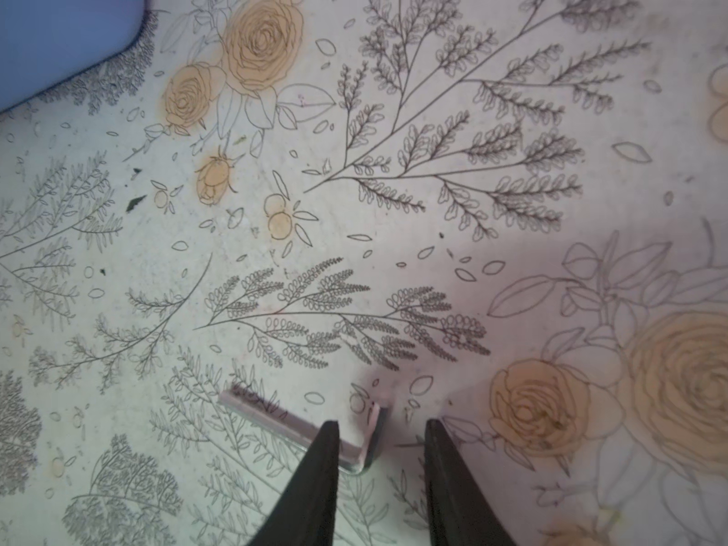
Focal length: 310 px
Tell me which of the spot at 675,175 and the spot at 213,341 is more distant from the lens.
spot at 213,341
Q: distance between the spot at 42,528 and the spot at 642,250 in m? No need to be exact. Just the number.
0.28
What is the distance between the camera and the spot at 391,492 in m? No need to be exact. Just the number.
0.10
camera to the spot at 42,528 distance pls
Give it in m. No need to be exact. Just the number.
0.16
